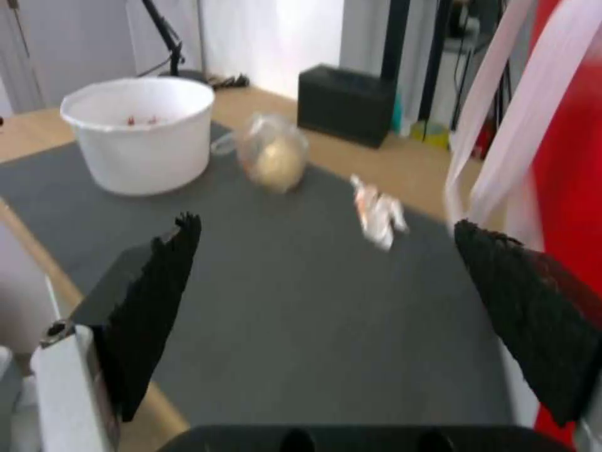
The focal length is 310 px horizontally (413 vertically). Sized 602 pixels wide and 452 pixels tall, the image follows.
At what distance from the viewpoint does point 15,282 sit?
1084mm

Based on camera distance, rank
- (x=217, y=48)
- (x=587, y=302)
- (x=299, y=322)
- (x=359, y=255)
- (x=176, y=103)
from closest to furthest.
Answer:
(x=587, y=302)
(x=299, y=322)
(x=359, y=255)
(x=176, y=103)
(x=217, y=48)

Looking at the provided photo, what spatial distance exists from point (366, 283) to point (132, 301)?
0.316 meters

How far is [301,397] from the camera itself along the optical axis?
271 mm

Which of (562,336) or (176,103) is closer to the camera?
(562,336)

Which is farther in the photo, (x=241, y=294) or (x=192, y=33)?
(x=192, y=33)

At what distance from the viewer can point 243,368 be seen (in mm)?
285

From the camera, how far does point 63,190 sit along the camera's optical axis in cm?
48.1

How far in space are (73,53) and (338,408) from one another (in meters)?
1.289

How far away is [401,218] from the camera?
444 mm

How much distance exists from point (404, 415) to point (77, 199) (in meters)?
0.505

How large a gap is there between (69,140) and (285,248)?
54.3 cm

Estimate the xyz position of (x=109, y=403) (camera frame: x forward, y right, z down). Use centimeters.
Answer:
(7.3, -4.6, 3.2)

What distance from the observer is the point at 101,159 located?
0.449m

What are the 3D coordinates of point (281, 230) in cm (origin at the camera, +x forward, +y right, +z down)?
(42.5, -2.8, 0.7)

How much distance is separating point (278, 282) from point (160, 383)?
14.3 cm

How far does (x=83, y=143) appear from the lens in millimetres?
445

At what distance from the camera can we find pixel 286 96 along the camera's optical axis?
3.061 ft

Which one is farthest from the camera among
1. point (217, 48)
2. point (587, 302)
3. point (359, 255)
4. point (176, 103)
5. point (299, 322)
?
point (217, 48)

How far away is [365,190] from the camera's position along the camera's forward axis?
469mm

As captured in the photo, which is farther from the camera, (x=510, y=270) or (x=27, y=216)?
(x=27, y=216)

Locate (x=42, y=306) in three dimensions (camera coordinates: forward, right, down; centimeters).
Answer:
(116.6, -99.8, 23.7)

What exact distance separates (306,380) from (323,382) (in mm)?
16
